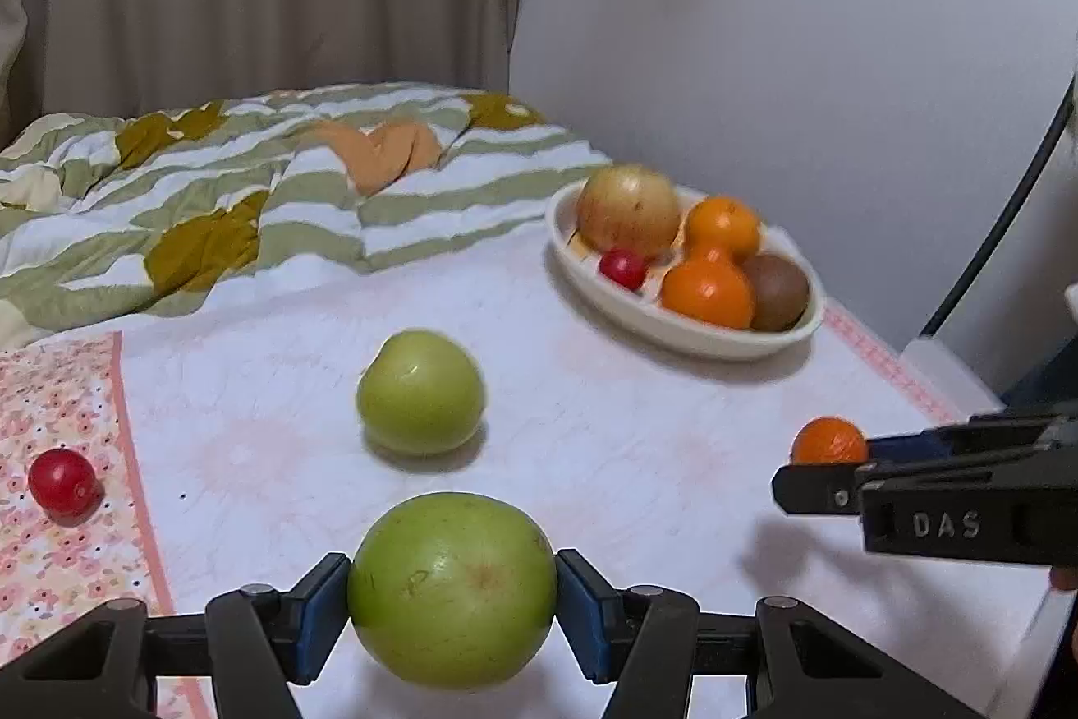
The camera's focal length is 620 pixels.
1. Which of the two, the green fruit seen at <451, 582> or the small red fruit seen at <63, 482>, is longer in real life?
green fruit
2. Across the image, toward the small red fruit seen at <63, 482>, which way does the green fruit seen at <451, 582> need to go? Left or right?
left
3. depth check: moving the small red fruit seen at <63, 482> to the green fruit seen at <451, 582>, does it go closer to the camera or farther from it?
closer
